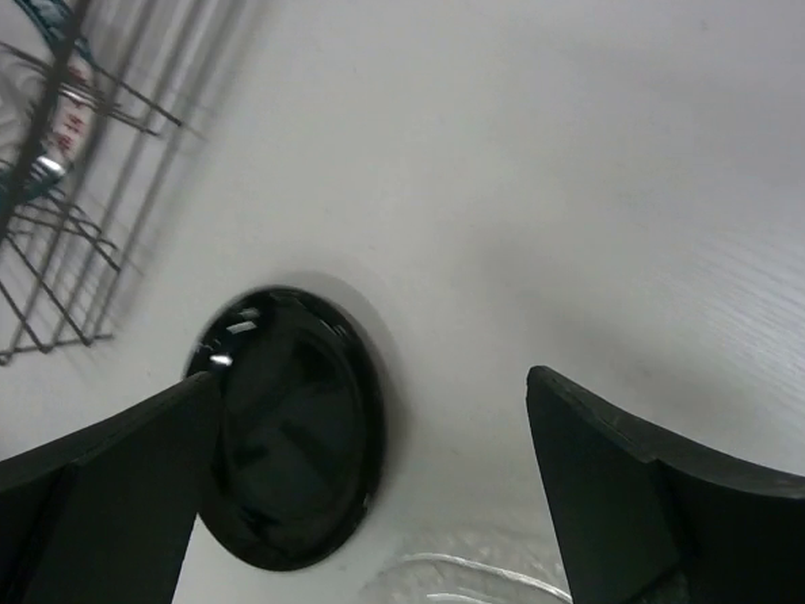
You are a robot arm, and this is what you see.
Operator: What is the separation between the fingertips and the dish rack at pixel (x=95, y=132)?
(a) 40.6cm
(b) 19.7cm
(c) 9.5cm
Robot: a
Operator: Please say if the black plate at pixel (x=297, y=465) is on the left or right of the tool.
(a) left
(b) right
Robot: a
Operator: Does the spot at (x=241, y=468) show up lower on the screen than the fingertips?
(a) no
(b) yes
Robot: b
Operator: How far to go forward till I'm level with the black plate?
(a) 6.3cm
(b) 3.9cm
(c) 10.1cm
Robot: b
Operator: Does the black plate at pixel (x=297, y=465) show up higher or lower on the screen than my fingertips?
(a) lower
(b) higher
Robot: a
